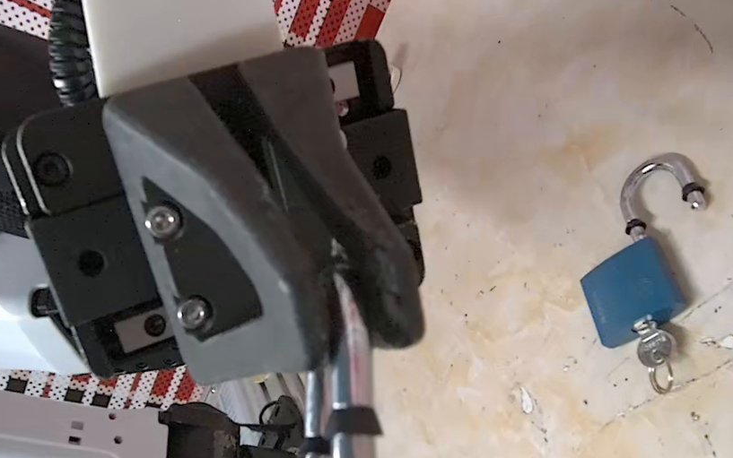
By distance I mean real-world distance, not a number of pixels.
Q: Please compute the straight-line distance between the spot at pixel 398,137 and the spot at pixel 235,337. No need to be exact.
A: A string stretched from the spot at pixel 398,137 to the spot at pixel 235,337 would measure 8 centimeters.
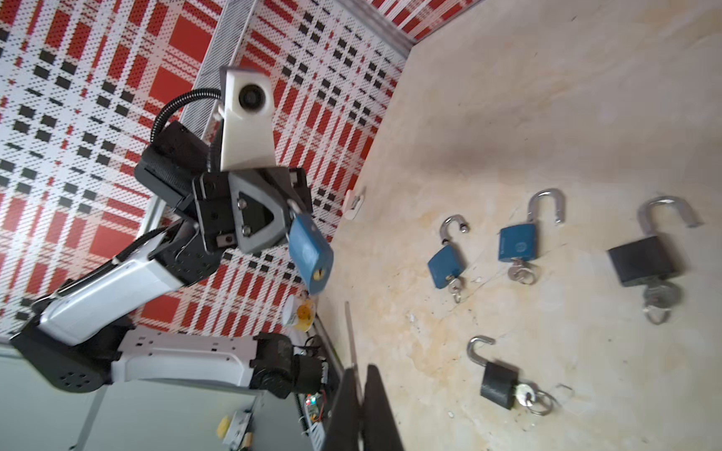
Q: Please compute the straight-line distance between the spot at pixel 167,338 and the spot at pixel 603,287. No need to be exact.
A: A string stretched from the spot at pixel 167,338 to the spot at pixel 603,287 would measure 56 centimeters.
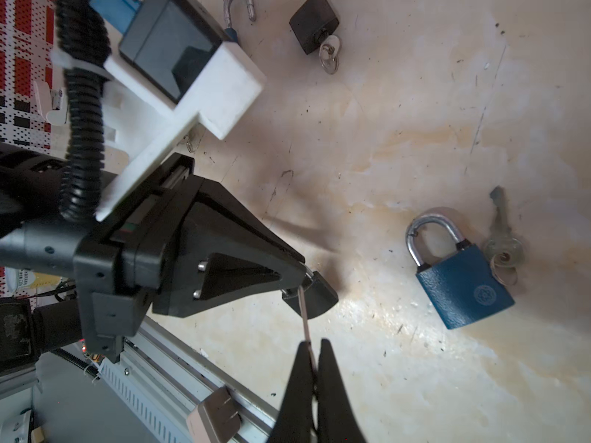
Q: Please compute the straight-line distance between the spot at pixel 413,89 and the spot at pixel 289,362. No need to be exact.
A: A string stretched from the spot at pixel 413,89 to the spot at pixel 289,362 would measure 22 centimeters.
